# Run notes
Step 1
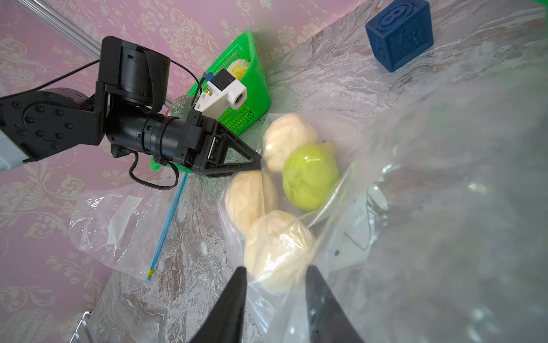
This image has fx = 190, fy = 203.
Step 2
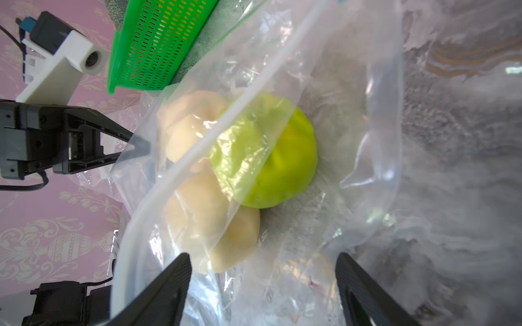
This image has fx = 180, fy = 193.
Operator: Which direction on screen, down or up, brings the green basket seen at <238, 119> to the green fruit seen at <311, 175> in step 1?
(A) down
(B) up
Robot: (A) down
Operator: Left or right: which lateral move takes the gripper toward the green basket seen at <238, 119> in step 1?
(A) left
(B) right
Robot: (A) left
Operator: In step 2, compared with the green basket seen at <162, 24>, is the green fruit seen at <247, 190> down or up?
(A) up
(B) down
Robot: (B) down
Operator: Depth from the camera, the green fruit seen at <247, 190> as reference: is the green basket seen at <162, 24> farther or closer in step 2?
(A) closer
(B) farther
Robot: (B) farther
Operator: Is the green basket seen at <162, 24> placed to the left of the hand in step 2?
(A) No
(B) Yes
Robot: (B) Yes
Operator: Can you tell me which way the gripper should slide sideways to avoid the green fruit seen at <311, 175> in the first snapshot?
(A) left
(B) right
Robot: (A) left
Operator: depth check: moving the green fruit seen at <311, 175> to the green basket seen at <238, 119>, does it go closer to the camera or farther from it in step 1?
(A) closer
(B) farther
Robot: (B) farther
